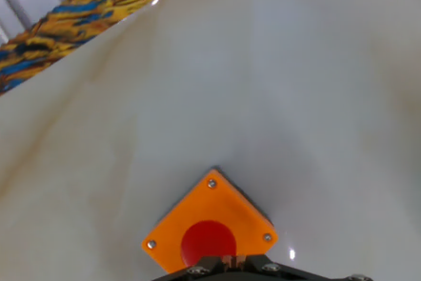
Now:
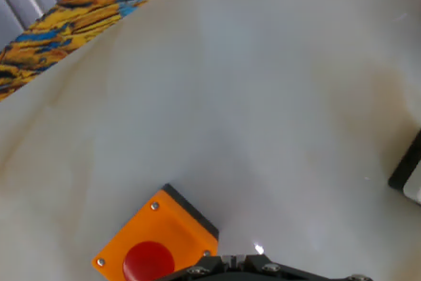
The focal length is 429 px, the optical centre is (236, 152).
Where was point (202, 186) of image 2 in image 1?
[250, 169]
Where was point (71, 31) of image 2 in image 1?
[113, 3]
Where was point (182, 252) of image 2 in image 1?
[244, 234]
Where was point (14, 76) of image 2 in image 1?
[51, 49]
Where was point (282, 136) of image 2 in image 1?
[336, 117]
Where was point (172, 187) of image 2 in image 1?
[221, 169]
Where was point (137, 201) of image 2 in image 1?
[181, 185]
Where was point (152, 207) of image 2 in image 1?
[209, 184]
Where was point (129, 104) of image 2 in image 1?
[174, 80]
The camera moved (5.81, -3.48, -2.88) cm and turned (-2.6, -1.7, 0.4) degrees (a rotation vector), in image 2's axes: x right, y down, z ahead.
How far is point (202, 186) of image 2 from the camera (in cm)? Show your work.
Same point in image 1: (250, 169)
Lens distortion: small
With the camera's turn undone = (250, 169) rotated by (2.6, 1.7, -0.4) degrees = (263, 149)
Disparity in x = 263 - 202 = 61 px
Pixels from centre = 263 - 236 = 27 px
Depth = (focal length * move right - pixels from centre * move ahead) / disparity = (429 * 5.81 - 27 * (-2.88)) / 61 = (2492.49 - (-77.76)) / 61 = 2570.25 / 61 = 42.1 cm
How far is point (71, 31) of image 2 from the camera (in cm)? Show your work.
Same point in image 1: (113, 3)
Lens distortion: small
With the camera's turn undone = (113, 3) rotated by (2.6, 1.7, -0.4) degrees = (124, -17)
Disparity in x = 124 - 71 = 53 px
Pixels from centre = 124 - 236 = -112 px
Depth = (focal length * move right - pixels from centre * move ahead) / disparity = (429 * 5.81 - (-112) * (-2.88)) / 53 = (2492.49 - 322.56) / 53 = 2169.93 / 53 = 40.9 cm
